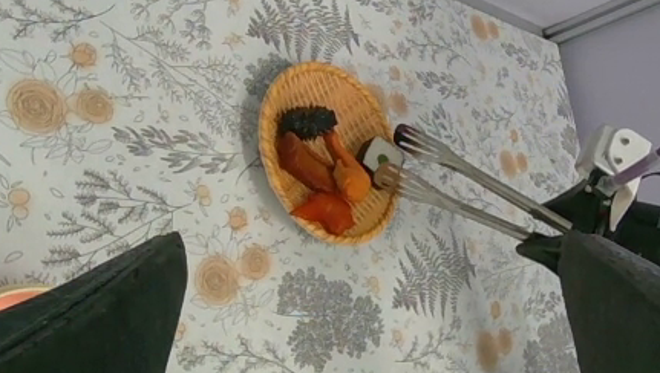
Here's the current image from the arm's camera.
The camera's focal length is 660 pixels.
- Along the viewing direction, how far away is the surface at [611, 37] in cm? A rough figure will do.
- About 106 cm.
- What's the difference between how far the flat orange woven plate at [342, 90] is and how far the surface at [65, 74] is from the camera in cm? A rough figure will do.
- About 18 cm.
- Give me the range from the camera to the surface at [346, 173]. Use cm. A rough figure will do.
- About 61 cm.
- Quick one: how much further out is the surface at [397, 277] than the surface at [212, 26] in cm? A rough figure will do.
- About 9 cm.
- So how far away from us is the surface at [544, 366] in this picture in cm? A rough figure will do.
- About 83 cm.
